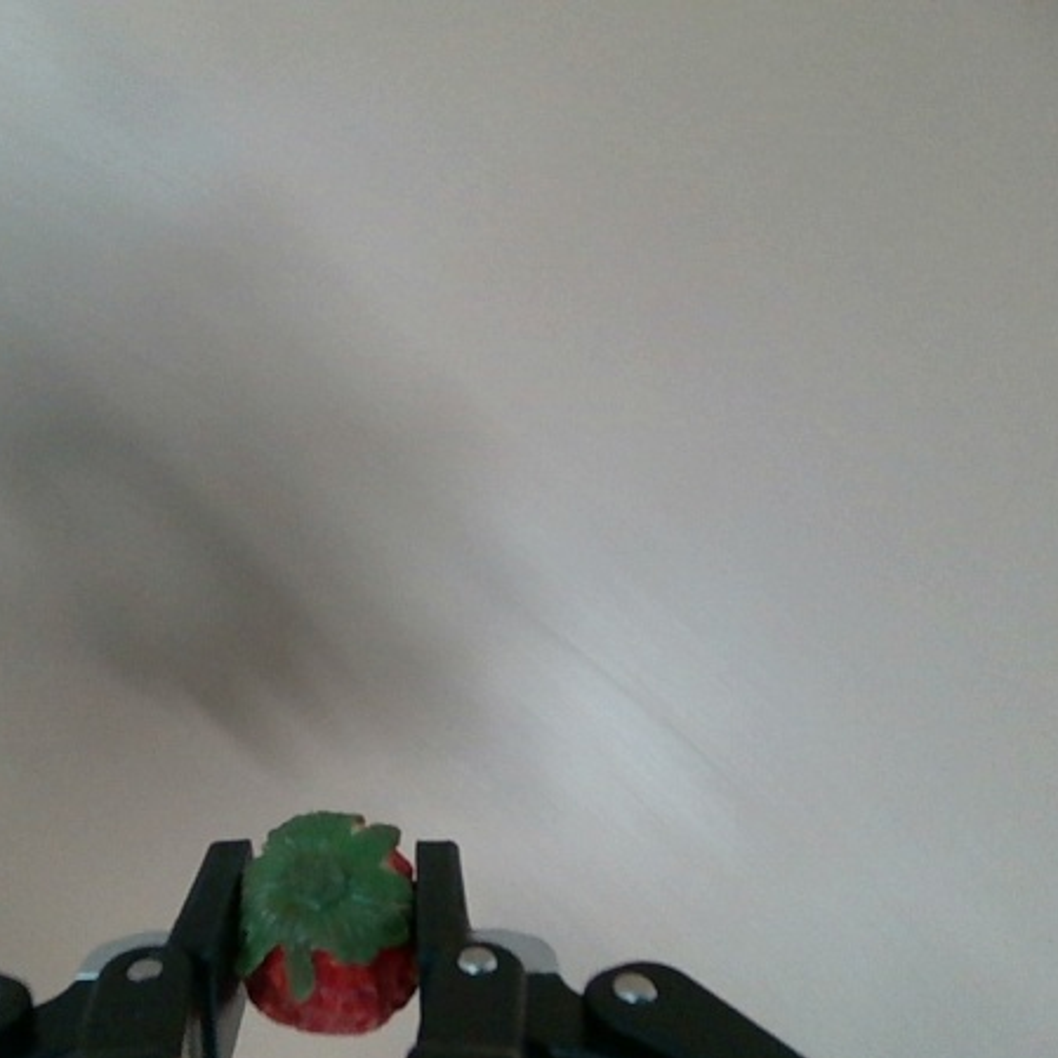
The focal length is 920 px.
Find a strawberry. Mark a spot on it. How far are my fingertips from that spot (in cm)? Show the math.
Where the fingertips would meet: at (334, 901), depth ≈ 16.4 cm
Strawberry: at (328, 894), depth ≈ 13.7 cm
Forward = object depth − fingertip depth = 13.7 − 16.4 = -2.7 cm
Right of the fingertips ≈ 0.1 cm
Down from the fingertips ≈ -1.1 cm
Distance = √(forward² + right² + down²) = √((-2.7)² + 0.1² + (-1.1)²) = 2.9 cm
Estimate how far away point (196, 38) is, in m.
0.235
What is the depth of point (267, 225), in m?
0.237
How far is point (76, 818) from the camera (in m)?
0.244
